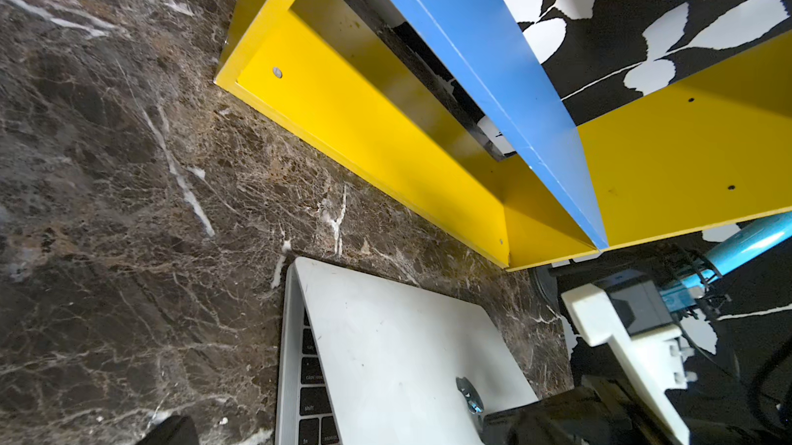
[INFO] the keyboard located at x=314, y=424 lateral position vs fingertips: Left: 3 centimeters.
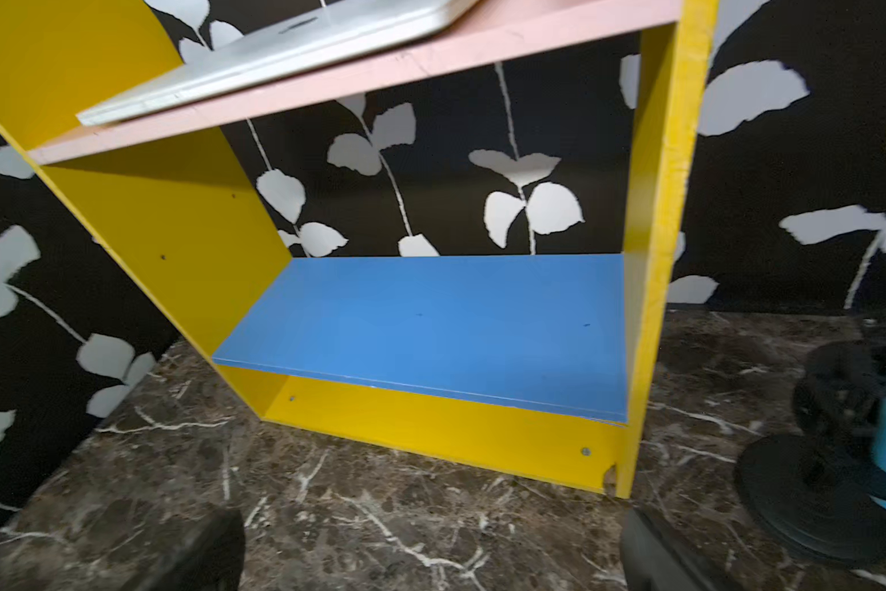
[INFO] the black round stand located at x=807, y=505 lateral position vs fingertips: Right: 34 centimeters.
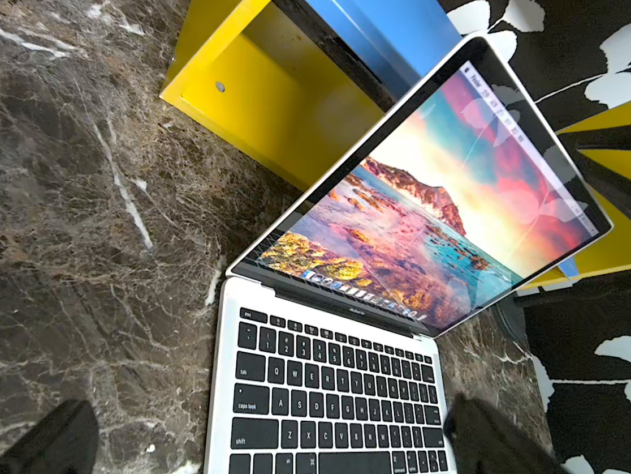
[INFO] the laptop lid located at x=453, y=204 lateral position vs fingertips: Right: 13 centimeters.
